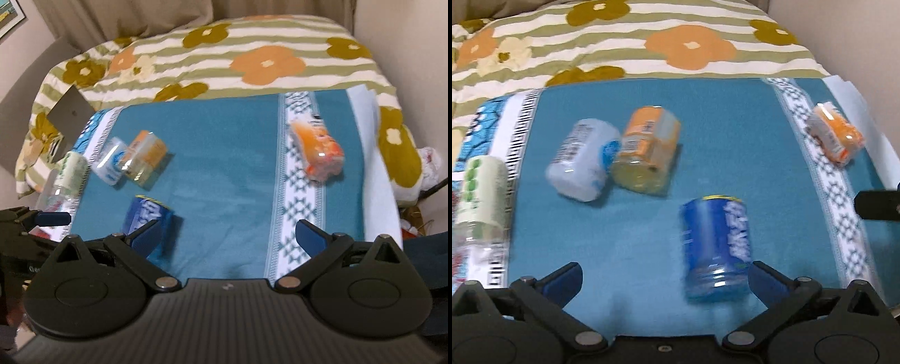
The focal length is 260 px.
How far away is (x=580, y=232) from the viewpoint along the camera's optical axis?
264 millimetres

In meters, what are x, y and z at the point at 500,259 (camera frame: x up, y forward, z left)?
(-0.086, 0.237, 0.203)

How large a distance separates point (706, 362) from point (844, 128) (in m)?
0.366

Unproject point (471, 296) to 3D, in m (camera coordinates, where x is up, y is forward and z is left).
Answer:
(-0.041, 0.067, 0.077)

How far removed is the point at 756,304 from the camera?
238 mm

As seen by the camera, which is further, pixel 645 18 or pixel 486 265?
pixel 645 18

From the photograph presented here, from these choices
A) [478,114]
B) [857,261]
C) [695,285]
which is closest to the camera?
[695,285]

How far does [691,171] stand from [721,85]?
0.179 m

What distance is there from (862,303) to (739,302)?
18.3cm

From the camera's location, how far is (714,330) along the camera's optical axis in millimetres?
223

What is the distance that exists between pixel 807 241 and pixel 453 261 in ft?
1.462

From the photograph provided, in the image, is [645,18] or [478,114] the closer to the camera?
[478,114]

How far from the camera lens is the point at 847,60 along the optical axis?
0.775 m

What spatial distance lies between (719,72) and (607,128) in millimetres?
552

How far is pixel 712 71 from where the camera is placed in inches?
27.86

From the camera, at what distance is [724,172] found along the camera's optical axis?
315 mm

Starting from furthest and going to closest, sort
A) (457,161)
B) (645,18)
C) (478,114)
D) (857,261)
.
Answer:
(645,18)
(478,114)
(457,161)
(857,261)

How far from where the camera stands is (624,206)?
0.282m

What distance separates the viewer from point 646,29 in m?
0.801

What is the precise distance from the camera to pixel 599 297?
0.232m

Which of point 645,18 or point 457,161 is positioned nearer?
point 457,161

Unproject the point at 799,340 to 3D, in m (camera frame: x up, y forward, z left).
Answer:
(-0.041, 0.053, -0.033)

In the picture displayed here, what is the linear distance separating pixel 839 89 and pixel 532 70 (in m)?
0.863
